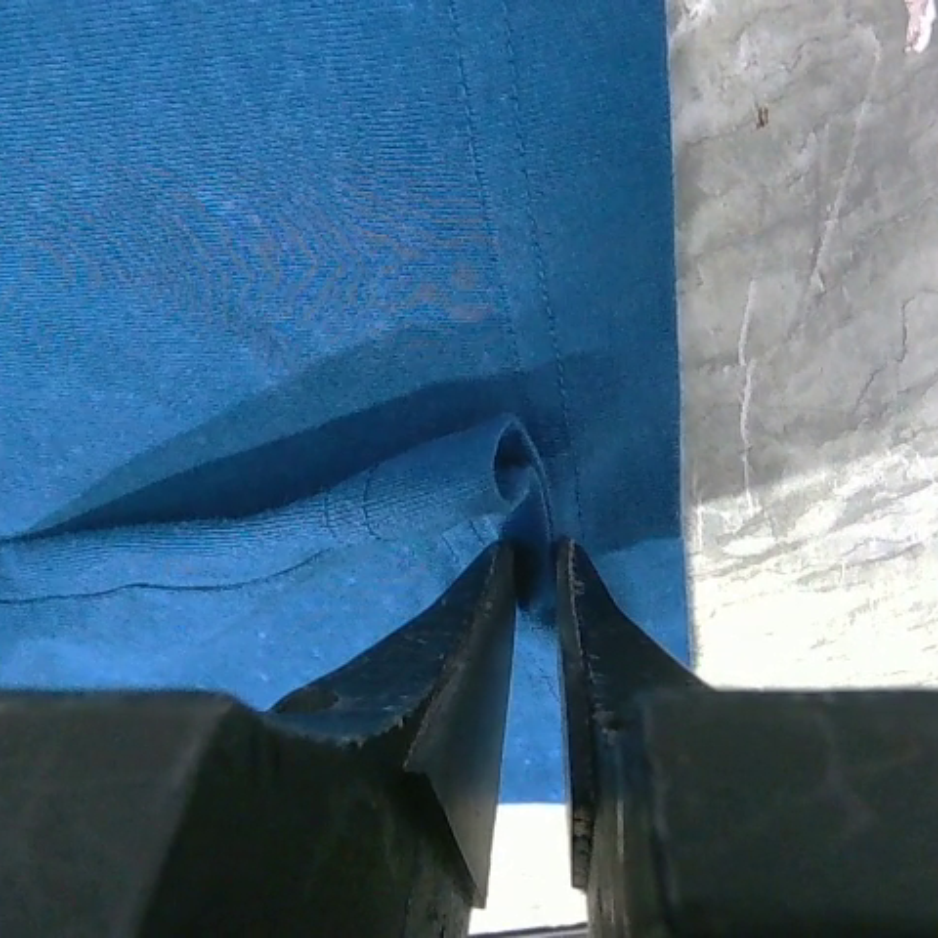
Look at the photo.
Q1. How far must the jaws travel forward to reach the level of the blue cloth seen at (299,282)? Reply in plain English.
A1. Depth-wise, along the approach, the blue cloth seen at (299,282) lies in front of the fingers by 0.017 m.

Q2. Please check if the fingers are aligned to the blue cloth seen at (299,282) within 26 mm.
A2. Nope.

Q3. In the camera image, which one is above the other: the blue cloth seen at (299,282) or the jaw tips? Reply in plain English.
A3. The blue cloth seen at (299,282) appears above the jaw tips in the camera image.

